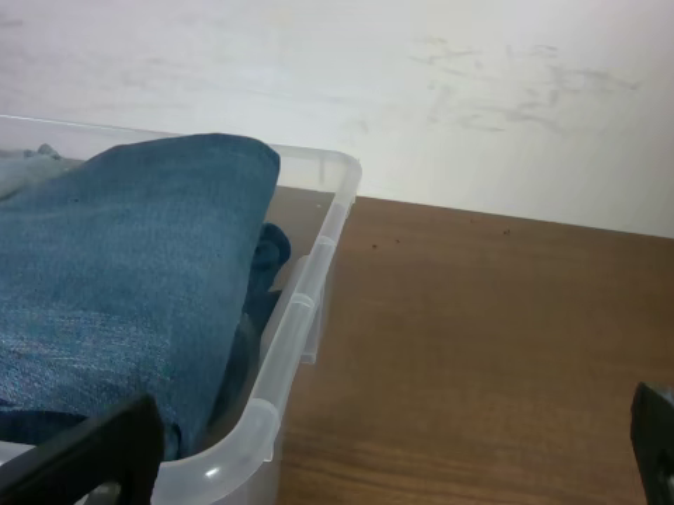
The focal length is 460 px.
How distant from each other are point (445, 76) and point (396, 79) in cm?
5.9

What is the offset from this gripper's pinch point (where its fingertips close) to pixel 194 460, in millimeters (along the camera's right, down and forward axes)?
(-46, 21, 30)

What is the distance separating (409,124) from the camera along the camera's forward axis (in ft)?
1.878

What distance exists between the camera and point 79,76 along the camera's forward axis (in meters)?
0.626

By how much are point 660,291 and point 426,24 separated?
395 millimetres

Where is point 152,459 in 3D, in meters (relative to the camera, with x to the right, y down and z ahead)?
(-0.034, 0.039, 0.088)

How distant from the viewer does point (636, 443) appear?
0.272 ft

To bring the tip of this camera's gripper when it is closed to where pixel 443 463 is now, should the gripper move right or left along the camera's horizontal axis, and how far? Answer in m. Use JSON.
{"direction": "right", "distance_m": 0.057}

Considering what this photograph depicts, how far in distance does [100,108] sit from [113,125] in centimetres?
2.5

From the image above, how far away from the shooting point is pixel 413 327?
1.270 feet

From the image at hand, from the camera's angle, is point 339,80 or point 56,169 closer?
point 56,169

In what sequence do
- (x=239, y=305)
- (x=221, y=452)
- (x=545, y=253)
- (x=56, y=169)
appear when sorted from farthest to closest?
(x=545, y=253)
(x=56, y=169)
(x=239, y=305)
(x=221, y=452)

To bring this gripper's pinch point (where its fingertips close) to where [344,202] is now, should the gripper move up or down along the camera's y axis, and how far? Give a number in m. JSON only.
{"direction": "up", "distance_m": 0.064}

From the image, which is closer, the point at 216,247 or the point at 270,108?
the point at 216,247

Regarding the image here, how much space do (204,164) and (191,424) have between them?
167 millimetres

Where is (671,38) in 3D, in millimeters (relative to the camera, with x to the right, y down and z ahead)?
(365, -234, 460)

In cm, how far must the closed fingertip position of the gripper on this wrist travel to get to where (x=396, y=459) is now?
20.7

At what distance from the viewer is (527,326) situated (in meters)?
0.395

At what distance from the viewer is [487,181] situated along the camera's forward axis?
1.911 feet

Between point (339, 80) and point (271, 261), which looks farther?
point (339, 80)

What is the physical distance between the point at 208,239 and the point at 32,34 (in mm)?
567

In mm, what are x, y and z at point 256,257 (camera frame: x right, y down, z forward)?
(-53, 3, 308)

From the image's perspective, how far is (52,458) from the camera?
2.75 inches

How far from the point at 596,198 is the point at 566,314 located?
0.229 meters

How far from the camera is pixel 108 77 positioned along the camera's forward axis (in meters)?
0.620

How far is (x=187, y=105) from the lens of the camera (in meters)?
0.619

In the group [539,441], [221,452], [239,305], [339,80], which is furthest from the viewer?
[339,80]
